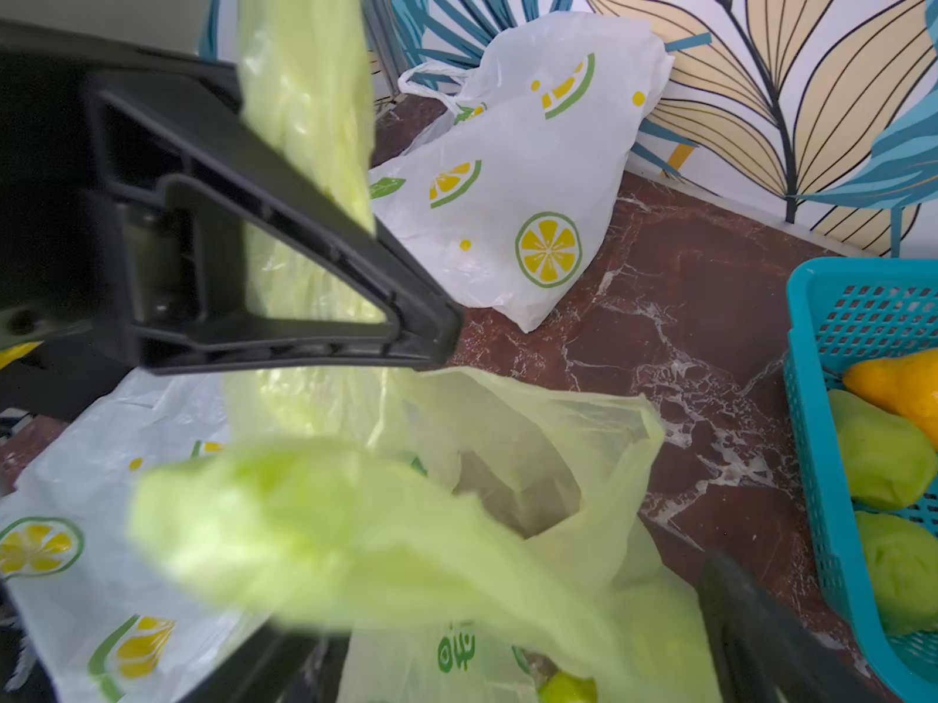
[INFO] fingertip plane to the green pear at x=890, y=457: 6 inches
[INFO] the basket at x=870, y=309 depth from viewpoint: 13 inches
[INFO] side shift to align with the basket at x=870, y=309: right: 11 inches
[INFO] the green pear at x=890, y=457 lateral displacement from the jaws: right: 10 inches
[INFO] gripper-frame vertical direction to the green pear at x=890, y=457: down
